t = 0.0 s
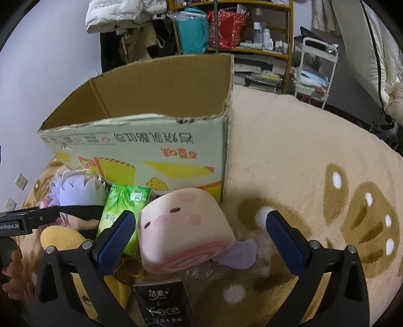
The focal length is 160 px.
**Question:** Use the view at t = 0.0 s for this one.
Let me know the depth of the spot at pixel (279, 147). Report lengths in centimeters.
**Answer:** 20.4 cm.

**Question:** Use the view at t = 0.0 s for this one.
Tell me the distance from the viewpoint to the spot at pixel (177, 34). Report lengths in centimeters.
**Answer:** 67.9 cm.

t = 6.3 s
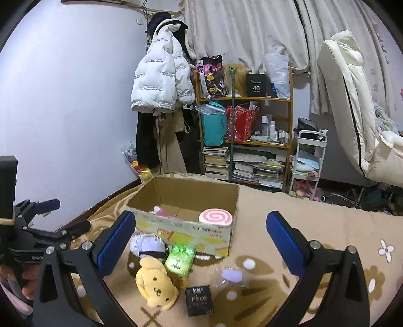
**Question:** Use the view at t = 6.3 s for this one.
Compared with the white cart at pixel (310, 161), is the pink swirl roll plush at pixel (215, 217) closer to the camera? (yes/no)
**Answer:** Yes.

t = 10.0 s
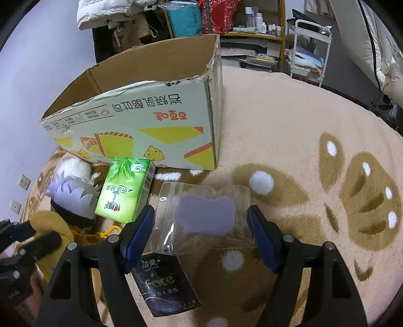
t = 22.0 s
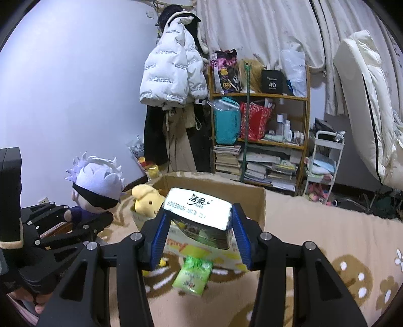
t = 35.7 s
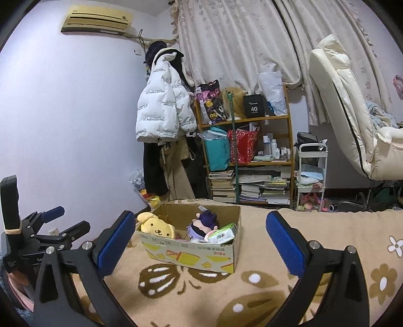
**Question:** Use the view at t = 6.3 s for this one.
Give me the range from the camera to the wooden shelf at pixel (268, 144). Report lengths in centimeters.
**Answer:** 101.4 cm.

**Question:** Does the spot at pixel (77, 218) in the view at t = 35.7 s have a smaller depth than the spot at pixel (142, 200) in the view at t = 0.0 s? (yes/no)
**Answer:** No.

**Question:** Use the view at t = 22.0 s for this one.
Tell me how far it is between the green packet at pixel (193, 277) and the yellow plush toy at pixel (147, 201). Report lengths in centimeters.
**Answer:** 16.4 cm.

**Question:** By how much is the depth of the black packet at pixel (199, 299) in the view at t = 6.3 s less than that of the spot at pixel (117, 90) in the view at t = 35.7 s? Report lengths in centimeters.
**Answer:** 96.0 cm.

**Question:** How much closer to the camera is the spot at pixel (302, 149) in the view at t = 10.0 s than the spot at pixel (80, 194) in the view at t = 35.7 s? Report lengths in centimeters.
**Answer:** 77.1 cm.

